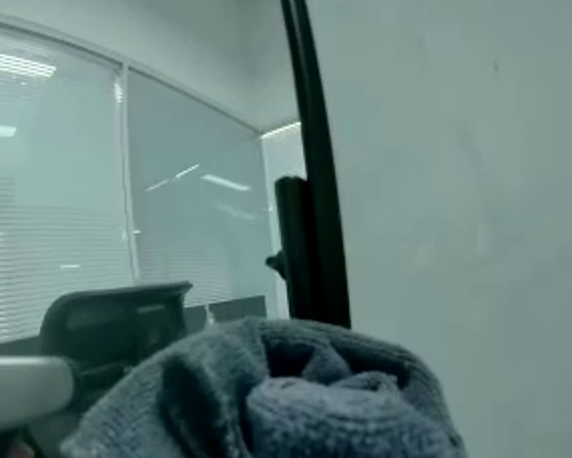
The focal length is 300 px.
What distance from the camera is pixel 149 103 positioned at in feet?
5.732

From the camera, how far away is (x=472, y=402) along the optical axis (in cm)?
13.8

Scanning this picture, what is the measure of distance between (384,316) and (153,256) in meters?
1.580

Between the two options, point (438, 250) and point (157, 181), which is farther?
point (157, 181)

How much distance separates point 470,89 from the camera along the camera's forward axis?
0.167 metres

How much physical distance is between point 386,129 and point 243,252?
6.924 feet

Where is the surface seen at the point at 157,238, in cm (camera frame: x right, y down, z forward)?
(-69.5, 2.3, 160.9)

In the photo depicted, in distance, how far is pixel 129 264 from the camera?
1.429m

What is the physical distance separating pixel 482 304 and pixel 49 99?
1.732 meters

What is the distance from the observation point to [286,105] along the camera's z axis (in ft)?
8.583

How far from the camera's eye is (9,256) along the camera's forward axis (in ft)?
3.123

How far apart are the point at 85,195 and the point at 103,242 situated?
23.1cm

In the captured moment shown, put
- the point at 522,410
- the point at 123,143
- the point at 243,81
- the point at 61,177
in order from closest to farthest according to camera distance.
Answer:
the point at 522,410 → the point at 61,177 → the point at 123,143 → the point at 243,81

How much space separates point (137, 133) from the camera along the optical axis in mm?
1637

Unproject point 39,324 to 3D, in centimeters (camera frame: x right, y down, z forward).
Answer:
(-99.5, 30.7, 96.9)

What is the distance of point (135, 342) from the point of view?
0.483 metres

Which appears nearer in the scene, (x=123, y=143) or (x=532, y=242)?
(x=532, y=242)

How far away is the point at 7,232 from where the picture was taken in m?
0.970

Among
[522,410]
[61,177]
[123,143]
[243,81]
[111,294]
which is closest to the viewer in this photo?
[522,410]

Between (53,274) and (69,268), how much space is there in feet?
0.256

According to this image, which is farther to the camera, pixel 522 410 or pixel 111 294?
pixel 111 294

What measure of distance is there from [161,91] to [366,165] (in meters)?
2.004

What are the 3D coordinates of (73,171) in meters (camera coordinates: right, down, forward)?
(-0.953, -0.319, 1.277)
